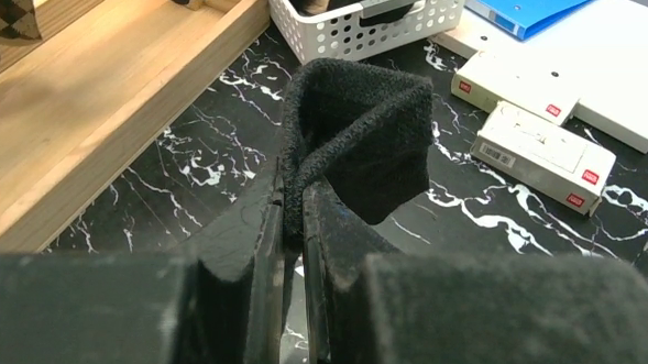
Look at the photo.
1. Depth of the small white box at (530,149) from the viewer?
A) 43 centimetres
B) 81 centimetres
A
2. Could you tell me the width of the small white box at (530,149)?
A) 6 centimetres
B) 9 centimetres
A
